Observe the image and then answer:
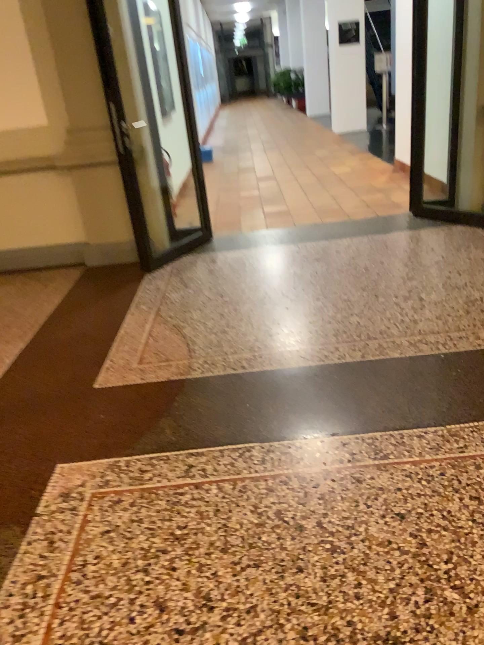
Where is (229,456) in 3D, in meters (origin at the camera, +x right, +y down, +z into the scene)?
(-0.04, 0.52, 1.99)

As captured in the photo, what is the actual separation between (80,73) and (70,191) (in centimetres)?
89

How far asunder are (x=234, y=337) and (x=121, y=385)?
664mm

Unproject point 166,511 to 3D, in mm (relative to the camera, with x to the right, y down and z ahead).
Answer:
(-246, 647, 1764)

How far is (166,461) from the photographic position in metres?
2.00

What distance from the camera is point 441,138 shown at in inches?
181

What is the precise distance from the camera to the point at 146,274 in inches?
155

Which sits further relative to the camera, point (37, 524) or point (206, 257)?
point (206, 257)

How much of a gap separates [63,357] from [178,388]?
80cm

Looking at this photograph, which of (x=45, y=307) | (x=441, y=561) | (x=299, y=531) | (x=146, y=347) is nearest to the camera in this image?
(x=441, y=561)

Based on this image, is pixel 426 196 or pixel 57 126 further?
pixel 426 196

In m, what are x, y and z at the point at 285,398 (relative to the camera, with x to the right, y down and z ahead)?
(0.19, 0.35, 2.29)

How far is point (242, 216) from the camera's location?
4992mm

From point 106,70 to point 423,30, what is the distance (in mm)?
2438

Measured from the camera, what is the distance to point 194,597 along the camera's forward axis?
1468 mm

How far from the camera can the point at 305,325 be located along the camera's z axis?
9.56ft

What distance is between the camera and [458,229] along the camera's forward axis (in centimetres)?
411

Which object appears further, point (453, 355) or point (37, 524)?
point (453, 355)

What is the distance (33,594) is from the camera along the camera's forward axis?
1.53 meters

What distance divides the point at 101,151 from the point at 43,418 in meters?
2.48

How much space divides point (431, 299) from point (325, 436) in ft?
4.48

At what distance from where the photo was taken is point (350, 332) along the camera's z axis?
2771 millimetres

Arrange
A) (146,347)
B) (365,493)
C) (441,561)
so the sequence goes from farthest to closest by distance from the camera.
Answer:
(146,347) > (365,493) > (441,561)
